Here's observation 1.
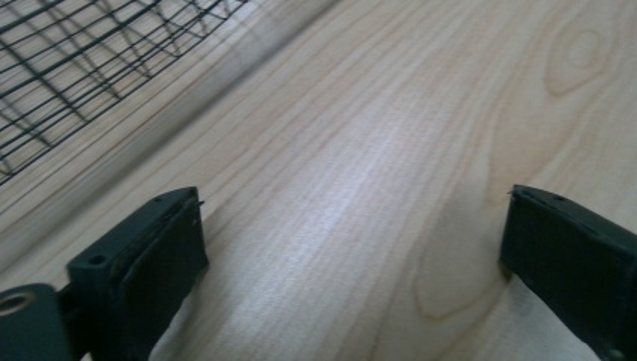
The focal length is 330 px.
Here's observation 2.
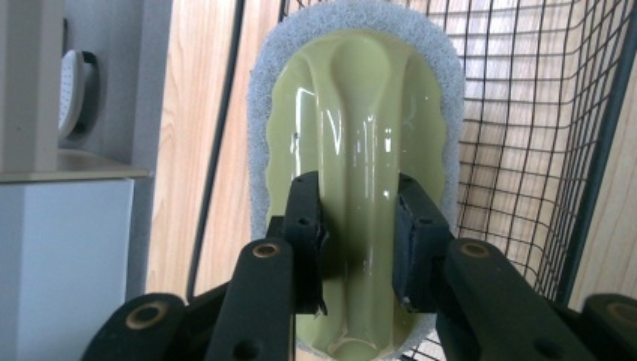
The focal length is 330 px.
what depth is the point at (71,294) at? 1090 mm
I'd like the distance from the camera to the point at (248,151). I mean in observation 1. 114 mm
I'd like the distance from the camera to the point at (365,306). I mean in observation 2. 88 mm
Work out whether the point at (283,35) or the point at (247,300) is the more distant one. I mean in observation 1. the point at (283,35)
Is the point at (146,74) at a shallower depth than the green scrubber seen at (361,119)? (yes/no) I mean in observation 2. no
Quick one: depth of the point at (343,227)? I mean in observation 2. 86 mm
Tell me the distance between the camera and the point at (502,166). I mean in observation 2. 192 mm
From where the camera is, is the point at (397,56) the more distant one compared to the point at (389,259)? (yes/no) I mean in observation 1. yes
